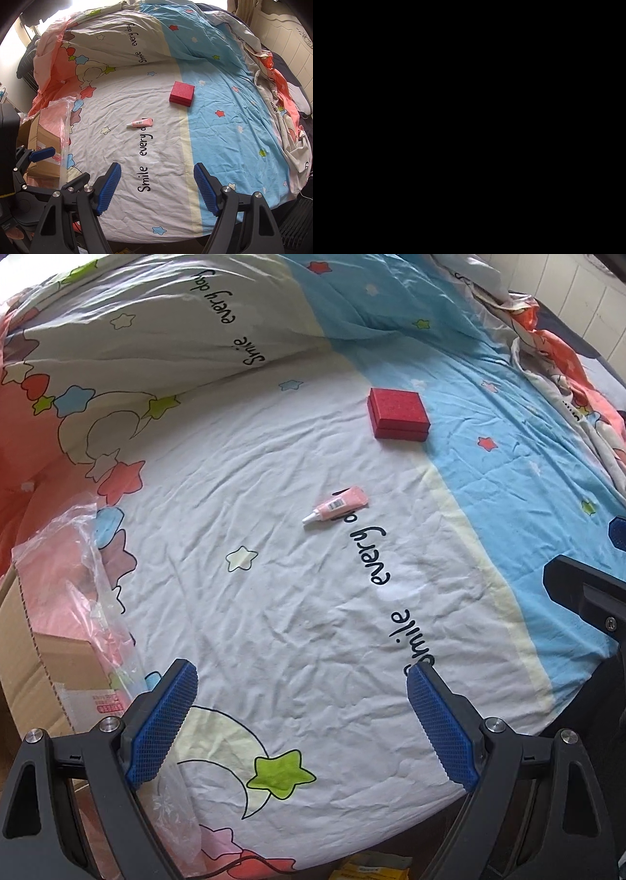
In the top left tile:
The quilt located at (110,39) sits thirty-four centimetres from the camera.
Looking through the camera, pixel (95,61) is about forty-two centimetres away.
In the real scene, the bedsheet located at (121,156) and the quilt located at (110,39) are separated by forty-five centimetres, point to point.
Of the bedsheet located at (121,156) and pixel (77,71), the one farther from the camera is pixel (77,71).
